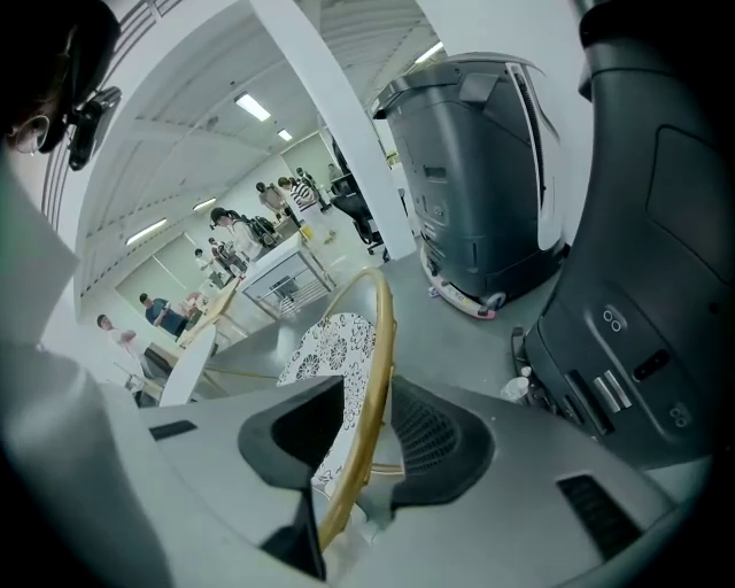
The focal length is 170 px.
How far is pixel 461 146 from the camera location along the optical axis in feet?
1.250

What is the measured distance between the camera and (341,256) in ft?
8.670

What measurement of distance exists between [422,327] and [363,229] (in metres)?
1.298

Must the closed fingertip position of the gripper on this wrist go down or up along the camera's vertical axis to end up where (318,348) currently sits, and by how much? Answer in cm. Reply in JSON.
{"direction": "down", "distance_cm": 11.2}

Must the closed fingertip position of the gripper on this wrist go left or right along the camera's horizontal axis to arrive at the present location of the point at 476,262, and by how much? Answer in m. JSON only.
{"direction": "right", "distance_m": 0.461}

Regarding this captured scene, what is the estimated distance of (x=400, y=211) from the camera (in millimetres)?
1194

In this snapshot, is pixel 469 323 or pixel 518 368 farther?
pixel 469 323

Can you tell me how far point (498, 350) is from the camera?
658 millimetres

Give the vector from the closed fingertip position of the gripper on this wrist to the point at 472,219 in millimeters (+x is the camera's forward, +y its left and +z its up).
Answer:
(429, -381, 311)

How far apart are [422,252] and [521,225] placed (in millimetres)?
713

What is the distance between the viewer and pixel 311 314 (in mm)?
1435

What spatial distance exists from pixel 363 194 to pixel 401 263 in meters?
0.599

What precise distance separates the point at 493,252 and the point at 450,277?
0.942ft

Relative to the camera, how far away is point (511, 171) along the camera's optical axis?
1.306ft

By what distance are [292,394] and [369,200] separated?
1.247 m

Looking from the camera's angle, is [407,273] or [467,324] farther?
[407,273]

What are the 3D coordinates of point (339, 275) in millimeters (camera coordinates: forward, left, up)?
(2290, 371, 234)

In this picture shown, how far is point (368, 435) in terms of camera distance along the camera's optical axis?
85 mm

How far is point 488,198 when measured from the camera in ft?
1.528

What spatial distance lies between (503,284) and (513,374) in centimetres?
41.0

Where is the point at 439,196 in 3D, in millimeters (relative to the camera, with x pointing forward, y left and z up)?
(587, -276, 366)

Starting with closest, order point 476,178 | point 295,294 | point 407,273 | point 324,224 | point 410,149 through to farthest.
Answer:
point 476,178, point 410,149, point 407,273, point 295,294, point 324,224

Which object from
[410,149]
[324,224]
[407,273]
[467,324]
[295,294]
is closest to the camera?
[410,149]

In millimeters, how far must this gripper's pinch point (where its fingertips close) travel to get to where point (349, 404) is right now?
275

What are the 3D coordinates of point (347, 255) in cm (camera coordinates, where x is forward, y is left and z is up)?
(259.2, 30.0, 56.3)

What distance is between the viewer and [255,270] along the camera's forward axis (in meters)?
1.354
